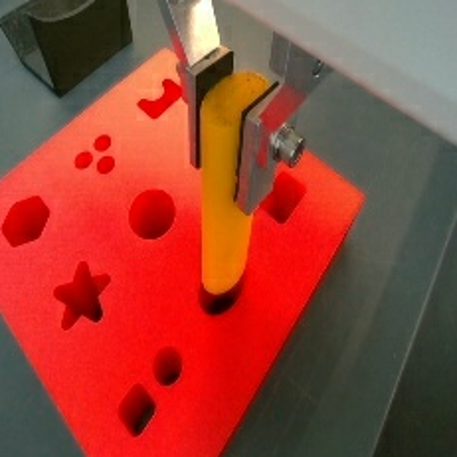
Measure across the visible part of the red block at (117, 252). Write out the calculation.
Physical size ≈ 23.4 cm
Endpoints: (9, 174), (272, 364)
Apparent size = √((272 − 9)² + (364 − 174)²) = 324 px
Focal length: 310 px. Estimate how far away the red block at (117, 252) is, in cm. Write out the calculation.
Distance = focal length × physical size ÷ apparent size = 310 × 23.4 ÷ 324 = 22.4 cm
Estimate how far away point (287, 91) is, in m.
0.10
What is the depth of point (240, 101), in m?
0.13
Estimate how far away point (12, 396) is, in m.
0.23
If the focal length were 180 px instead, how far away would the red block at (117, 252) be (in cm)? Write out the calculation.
Distance = focal length × physical size ÷ apparent size = 180 × 23.4 ÷ 324 = 13.0 cm
